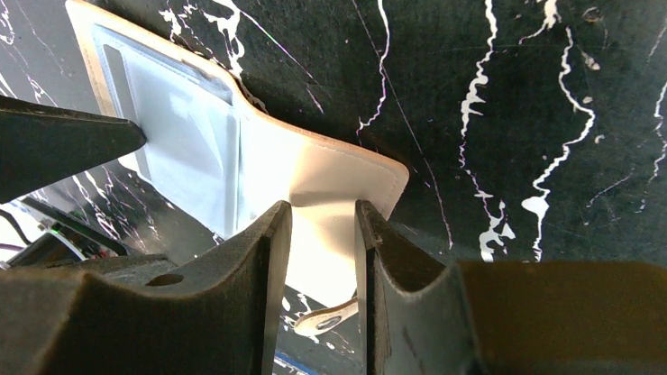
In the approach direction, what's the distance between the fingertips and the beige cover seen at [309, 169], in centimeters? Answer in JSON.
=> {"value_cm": 0.9}
